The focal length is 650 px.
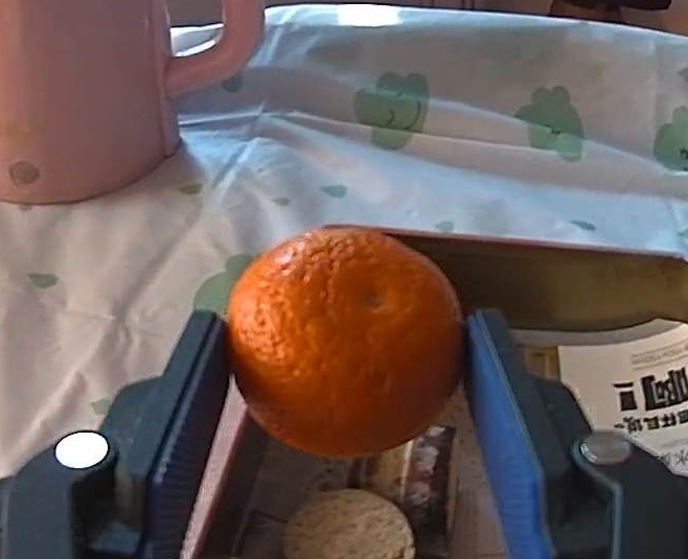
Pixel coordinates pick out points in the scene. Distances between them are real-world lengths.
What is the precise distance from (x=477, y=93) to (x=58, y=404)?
29.4 cm

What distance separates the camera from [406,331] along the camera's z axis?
0.111m

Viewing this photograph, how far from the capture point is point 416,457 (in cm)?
16.8

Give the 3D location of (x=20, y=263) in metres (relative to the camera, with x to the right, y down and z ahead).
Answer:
(-0.152, -0.003, 0.275)

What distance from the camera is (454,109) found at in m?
0.363

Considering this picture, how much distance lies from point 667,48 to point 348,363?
375 millimetres

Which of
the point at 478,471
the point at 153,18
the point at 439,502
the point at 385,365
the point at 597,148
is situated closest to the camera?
the point at 385,365

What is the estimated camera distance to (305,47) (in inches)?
15.23

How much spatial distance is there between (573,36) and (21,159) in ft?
1.131

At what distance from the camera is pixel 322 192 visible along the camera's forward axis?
32.8cm

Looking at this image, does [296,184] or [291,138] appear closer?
[296,184]

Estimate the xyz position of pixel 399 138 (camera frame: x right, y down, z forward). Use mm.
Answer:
(32, -80, 358)

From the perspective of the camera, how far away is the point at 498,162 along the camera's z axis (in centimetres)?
34.5

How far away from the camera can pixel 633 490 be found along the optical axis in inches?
2.84

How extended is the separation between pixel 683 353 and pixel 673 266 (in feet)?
0.111

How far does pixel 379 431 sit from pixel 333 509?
58mm

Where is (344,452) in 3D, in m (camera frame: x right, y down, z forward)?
(0.000, 0.032, 0.114)

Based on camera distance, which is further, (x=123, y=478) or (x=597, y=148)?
(x=597, y=148)

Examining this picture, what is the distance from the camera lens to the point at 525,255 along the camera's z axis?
22.5 cm

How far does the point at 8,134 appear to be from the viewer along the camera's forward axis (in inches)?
11.67

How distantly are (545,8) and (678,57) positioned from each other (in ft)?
6.658

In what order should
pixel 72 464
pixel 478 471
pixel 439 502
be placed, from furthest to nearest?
1. pixel 478 471
2. pixel 439 502
3. pixel 72 464

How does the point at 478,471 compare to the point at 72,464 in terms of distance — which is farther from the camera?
the point at 478,471
